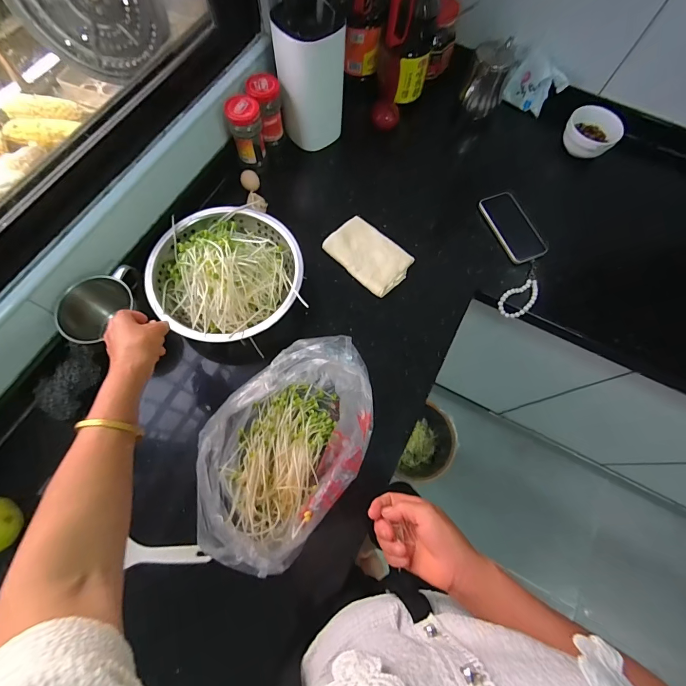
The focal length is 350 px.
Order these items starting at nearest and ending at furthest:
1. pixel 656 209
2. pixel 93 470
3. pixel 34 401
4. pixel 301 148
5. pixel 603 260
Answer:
pixel 93 470
pixel 34 401
pixel 301 148
pixel 656 209
pixel 603 260

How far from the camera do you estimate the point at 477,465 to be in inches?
55.65

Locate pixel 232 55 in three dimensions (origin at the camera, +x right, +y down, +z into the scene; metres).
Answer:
(-0.213, -0.554, 0.675)

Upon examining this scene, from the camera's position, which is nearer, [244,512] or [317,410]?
[244,512]

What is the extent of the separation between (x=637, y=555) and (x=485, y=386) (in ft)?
2.683

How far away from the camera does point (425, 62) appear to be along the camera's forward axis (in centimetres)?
78.8

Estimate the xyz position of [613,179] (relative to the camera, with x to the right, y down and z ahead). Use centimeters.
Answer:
(75.7, -45.7, 98.1)

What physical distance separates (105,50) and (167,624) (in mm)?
934

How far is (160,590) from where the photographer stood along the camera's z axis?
51.1cm

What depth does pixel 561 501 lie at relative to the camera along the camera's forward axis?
1.334 meters

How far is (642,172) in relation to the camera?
924 mm

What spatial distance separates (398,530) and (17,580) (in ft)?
1.148

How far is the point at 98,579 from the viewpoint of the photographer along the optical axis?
0.860 feet

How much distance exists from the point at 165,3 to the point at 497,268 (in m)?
0.850

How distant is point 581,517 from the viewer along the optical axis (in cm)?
133.0

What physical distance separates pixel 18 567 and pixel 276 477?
33.0 cm

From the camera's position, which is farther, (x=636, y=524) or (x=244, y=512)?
(x=636, y=524)

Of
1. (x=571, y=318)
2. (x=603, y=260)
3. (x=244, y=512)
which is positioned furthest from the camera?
(x=571, y=318)

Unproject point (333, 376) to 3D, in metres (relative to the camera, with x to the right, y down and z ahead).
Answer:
(-0.015, 0.054, 0.564)

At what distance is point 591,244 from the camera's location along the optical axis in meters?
1.107

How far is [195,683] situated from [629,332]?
131.6 centimetres

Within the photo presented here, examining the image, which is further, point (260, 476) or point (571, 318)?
point (571, 318)

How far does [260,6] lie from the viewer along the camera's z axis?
672mm
